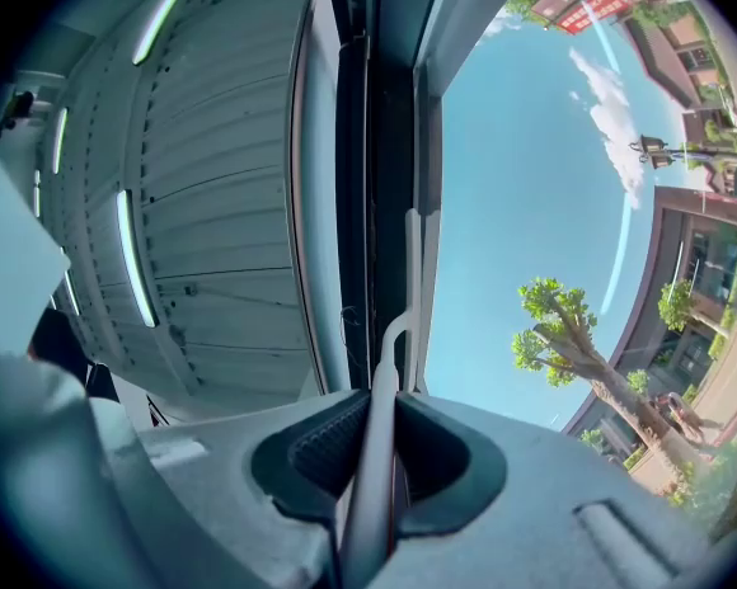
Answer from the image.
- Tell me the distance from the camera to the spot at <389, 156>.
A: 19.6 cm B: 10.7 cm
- A
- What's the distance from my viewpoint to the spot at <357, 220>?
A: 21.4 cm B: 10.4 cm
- A
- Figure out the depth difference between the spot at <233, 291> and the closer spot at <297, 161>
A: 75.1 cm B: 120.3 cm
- B
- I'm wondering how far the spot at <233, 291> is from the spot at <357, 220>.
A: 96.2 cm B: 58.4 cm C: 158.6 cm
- C
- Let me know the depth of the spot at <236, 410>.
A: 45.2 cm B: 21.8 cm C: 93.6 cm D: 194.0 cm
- D
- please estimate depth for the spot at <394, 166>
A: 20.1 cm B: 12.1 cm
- A
